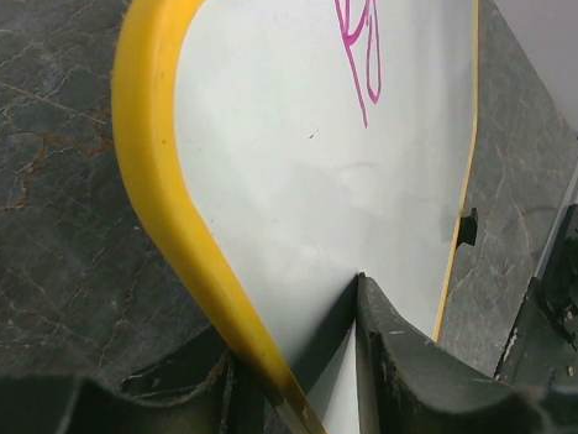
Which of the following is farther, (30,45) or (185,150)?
(30,45)

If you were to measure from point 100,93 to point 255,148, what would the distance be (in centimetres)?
19.7

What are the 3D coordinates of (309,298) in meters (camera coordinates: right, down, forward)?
(0.005, 0.020, 0.118)

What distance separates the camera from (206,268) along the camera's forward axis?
0.250 ft

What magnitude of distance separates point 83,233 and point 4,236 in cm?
3.1

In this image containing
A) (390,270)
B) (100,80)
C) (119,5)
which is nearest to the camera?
(390,270)

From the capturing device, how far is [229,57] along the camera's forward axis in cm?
8.1

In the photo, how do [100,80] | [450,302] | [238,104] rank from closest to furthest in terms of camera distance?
[238,104] → [100,80] → [450,302]

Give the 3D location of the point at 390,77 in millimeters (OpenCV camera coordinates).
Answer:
(37, -50, 174)

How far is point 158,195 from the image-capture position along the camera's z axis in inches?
2.60

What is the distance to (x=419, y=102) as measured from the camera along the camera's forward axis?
0.712ft

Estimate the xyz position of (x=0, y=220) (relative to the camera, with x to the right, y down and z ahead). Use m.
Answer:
(-0.121, 0.002, 0.210)

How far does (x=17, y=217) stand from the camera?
214mm

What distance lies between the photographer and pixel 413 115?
0.688 feet

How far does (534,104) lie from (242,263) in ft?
2.144

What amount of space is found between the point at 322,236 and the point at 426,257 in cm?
16.0

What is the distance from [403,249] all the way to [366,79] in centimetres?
9.0

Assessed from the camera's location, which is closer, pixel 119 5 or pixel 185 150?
pixel 185 150

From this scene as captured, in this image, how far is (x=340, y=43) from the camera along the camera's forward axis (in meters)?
0.128

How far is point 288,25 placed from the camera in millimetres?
101

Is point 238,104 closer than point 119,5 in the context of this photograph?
Yes

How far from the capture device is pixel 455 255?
38.6 centimetres

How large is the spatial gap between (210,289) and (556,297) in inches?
18.95
